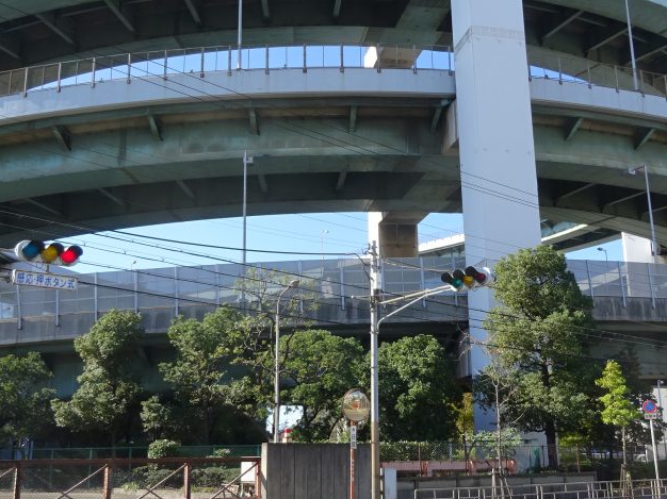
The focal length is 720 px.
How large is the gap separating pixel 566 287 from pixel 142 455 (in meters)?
20.8

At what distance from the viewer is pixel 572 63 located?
4554 cm

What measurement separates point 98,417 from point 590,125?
28.5 m

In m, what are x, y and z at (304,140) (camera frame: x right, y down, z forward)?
(-1.43, -5.32, 35.34)

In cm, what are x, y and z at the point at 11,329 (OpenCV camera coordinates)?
(-1651, 411, 3692)

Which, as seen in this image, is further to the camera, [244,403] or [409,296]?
[244,403]

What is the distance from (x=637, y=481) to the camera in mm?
29629

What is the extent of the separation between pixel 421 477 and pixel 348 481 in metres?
5.04

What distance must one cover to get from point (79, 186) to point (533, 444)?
1013 inches

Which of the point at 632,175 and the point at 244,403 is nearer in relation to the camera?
the point at 244,403

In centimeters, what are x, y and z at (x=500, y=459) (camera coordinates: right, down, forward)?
(608, 765, 2597)

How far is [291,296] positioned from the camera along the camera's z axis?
32831mm

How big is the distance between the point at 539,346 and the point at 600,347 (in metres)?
9.72

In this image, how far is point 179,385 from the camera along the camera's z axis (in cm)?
3268

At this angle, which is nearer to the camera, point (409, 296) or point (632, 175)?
point (409, 296)

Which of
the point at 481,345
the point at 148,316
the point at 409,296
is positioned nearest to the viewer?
the point at 409,296

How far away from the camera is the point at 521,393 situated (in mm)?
28166

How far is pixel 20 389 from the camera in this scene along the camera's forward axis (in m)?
34.8

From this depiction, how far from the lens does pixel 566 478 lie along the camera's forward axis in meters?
27.7

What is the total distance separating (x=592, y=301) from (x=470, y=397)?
6.79 m

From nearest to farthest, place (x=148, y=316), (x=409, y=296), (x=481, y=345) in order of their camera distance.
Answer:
1. (x=409, y=296)
2. (x=481, y=345)
3. (x=148, y=316)

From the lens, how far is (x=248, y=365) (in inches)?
1278

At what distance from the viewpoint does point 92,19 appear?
42.9m
